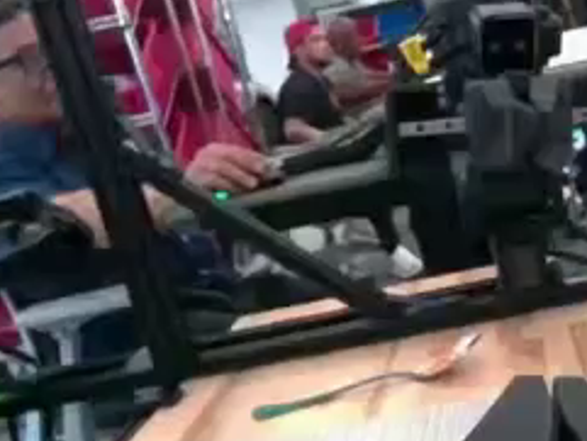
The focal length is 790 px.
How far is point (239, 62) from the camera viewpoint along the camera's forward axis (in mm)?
3685

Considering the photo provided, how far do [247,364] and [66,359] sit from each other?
0.244m

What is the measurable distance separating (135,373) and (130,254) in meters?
0.129

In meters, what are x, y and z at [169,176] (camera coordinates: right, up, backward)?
(-0.109, 0.039, -0.782)

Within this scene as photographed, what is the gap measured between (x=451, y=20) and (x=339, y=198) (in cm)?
58.9

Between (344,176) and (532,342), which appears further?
(344,176)

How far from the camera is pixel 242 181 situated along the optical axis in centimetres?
129.0

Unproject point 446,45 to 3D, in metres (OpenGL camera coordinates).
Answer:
(0.124, 0.142, -0.639)

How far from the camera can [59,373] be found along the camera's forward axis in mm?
919

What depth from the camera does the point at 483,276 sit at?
0.786m

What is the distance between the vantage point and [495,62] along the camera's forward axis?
0.587m

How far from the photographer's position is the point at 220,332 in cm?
91.5

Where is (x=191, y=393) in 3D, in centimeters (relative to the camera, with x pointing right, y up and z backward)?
(-9.5, -16.7, -79.3)

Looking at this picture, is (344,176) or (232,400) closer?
(232,400)

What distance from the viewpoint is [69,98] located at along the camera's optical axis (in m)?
0.771

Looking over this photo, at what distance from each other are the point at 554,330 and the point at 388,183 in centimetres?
56.0

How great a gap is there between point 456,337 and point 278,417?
177 mm

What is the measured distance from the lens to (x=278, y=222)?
4.011 ft

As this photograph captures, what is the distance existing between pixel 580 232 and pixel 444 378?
0.816 ft

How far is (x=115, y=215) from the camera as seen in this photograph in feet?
2.601
